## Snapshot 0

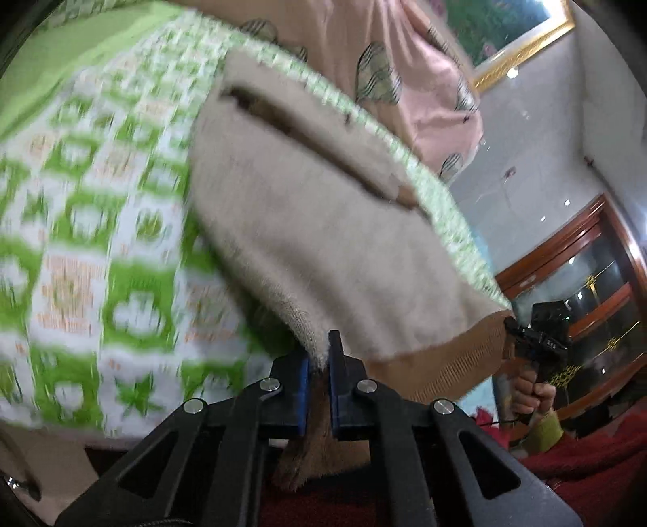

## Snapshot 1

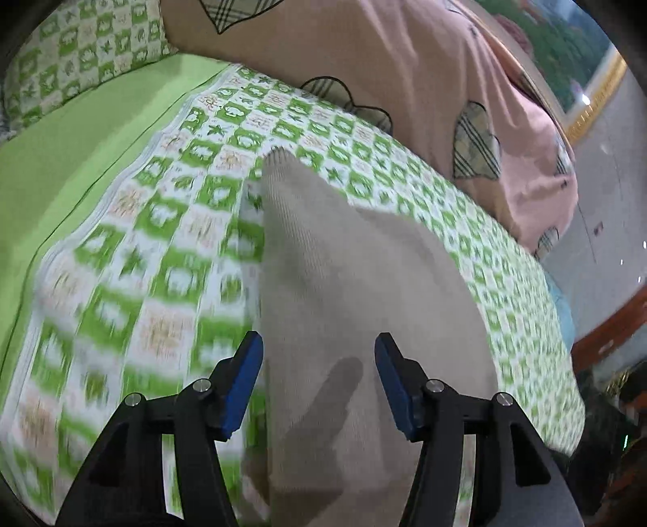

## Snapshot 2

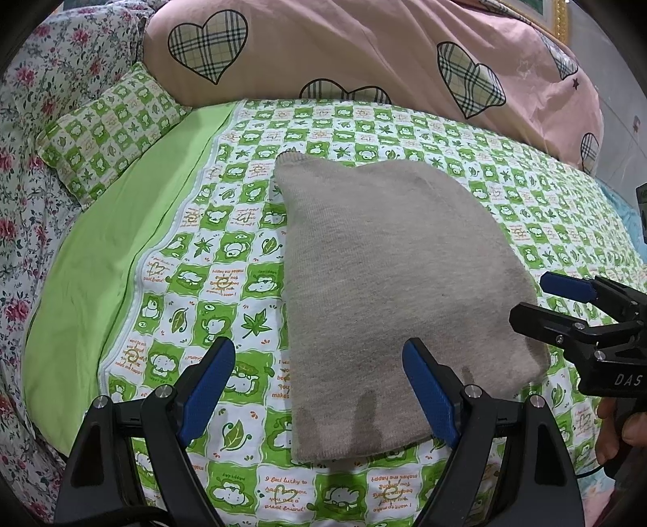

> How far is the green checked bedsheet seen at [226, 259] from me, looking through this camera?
~272mm
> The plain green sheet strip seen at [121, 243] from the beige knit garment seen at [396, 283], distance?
~365mm
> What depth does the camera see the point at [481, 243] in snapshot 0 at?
~1871mm
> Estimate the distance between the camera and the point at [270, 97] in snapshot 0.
~276mm
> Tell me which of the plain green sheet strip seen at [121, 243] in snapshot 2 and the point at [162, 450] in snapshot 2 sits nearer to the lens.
the point at [162, 450] in snapshot 2
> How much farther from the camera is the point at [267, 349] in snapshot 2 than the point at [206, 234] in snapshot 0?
51mm
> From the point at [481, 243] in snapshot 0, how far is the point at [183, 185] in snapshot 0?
~2314mm
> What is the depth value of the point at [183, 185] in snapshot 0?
~166mm
